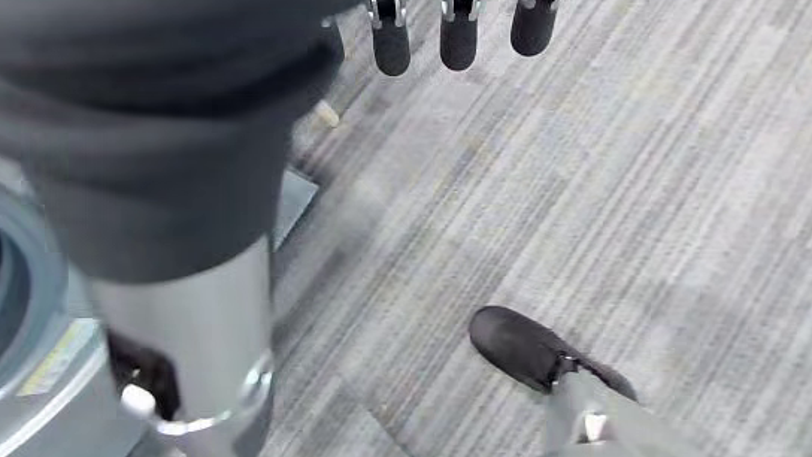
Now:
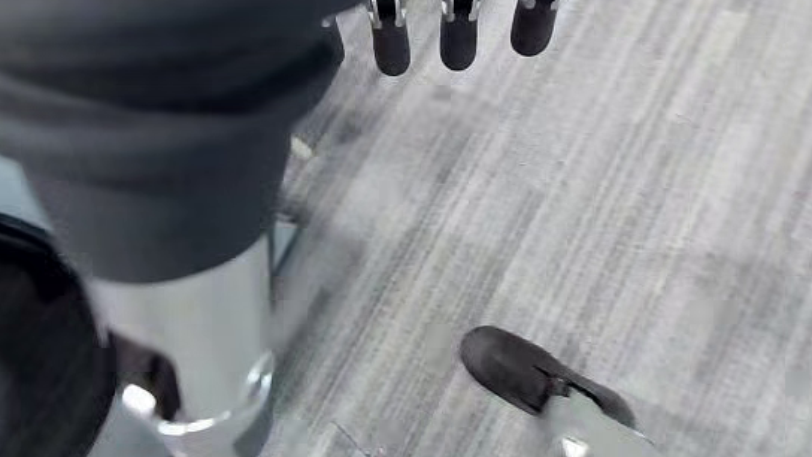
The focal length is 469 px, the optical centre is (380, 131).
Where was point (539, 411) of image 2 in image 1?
[546, 384]
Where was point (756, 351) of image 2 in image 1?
[762, 348]
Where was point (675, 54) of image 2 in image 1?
[712, 61]
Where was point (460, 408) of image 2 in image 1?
[464, 374]
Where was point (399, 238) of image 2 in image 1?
[418, 209]
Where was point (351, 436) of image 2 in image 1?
[355, 391]
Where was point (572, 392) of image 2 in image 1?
[580, 369]
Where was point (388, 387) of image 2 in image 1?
[396, 348]
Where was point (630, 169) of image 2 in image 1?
[656, 166]
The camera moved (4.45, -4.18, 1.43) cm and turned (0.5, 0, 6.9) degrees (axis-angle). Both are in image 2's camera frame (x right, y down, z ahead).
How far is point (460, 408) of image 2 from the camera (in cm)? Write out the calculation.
Match in image 1: (464, 374)
Lens distortion: small
Corrected for the turn = (464, 374) rotated by (-0.5, 0, -6.9) degrees = (493, 367)
Disparity in y = 367 - 408 = -41 px
Pixels from centre = 367 - 131 = 236 px
Depth = (focal length · move down - pixels from centre · move ahead) / disparity = (469 · (-4.18) - 236 · 1.43) / (-41) = (-1960.42 - 337.48) / (-41) = -2297.9 / (-41) = 56.0 cm
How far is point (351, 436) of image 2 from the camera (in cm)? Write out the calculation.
Match in image 1: (355, 391)
Lens distortion: small
Corrected for the turn = (355, 391) rotated by (-0.5, 0, -6.9) degrees = (387, 397)
Disparity in y = 397 - 436 = -39 px
Pixels from centre = 397 - 131 = 266 px
Depth = (focal length · move down - pixels from centre · move ahead) / disparity = (469 · (-4.18) - 266 · 1.43) / (-39) = (-1960.42 - 380.38) / (-39) = -2340.8 / (-39) = 60.0 cm
